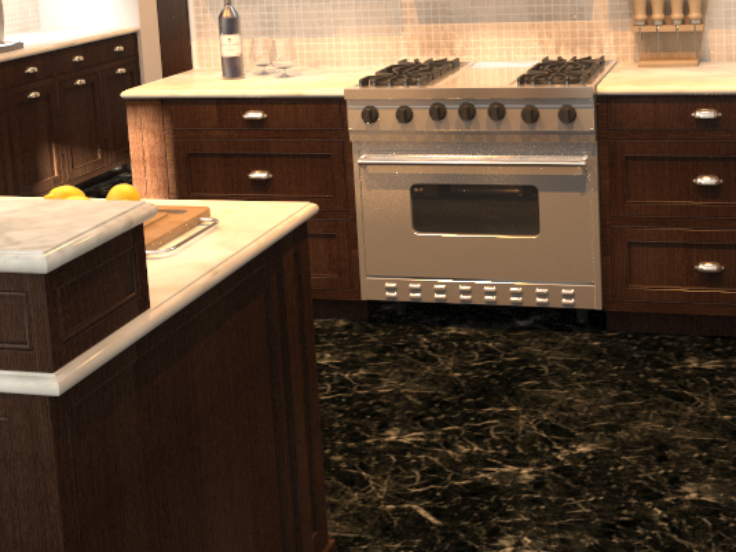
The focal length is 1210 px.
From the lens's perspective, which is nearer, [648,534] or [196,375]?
[196,375]

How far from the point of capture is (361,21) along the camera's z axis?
16.3ft

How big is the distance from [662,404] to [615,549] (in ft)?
2.88

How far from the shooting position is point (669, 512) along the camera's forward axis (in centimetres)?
319

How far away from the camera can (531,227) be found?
4375 millimetres

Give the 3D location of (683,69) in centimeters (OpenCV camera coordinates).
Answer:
(117, -76, 440)

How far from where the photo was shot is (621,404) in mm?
3846

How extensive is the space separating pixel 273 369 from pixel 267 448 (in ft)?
0.53

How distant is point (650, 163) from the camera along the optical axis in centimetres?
418

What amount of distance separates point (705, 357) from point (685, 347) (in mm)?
108

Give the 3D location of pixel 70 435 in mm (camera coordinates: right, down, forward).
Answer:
(-446, 234, 1922)

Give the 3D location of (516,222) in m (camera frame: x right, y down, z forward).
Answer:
(0.54, -0.19, 4.39)

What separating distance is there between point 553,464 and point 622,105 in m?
1.33

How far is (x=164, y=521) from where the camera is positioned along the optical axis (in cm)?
225

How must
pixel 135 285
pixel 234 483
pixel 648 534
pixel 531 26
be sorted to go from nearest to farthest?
pixel 135 285 < pixel 234 483 < pixel 648 534 < pixel 531 26

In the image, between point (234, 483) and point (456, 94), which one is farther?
point (456, 94)

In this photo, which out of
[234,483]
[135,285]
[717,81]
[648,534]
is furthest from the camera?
[717,81]

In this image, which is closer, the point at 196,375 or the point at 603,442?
the point at 196,375

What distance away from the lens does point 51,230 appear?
74.7 inches

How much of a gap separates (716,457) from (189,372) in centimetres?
177

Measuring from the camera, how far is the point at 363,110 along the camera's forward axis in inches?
171

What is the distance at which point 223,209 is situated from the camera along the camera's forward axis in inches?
108

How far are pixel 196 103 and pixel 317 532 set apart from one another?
2.20 metres
